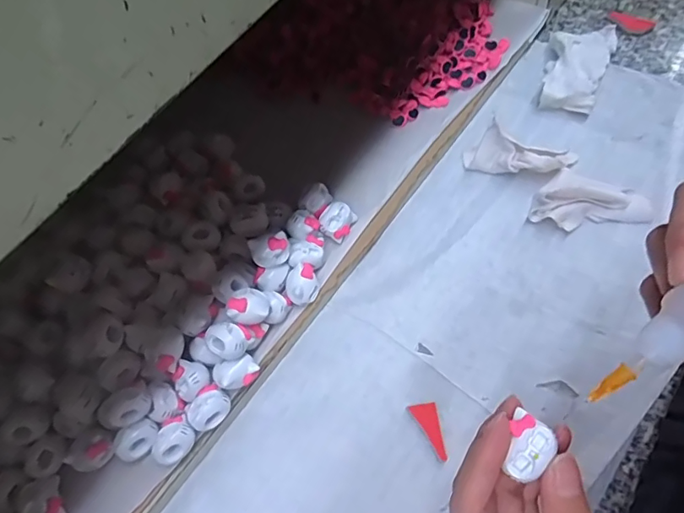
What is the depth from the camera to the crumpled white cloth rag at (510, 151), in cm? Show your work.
Edge pixels: (487, 128), (572, 165)
Real span parallel to the image plane ~ 6.8 cm
Apparent span = sqrt((572 - 487)**2 + (165 - 128)**2) = 93 px
Focal length ~ 500 px
Distance = focal length * real span / apparent span = 500 * 6.8 / 93 = 36.6 cm
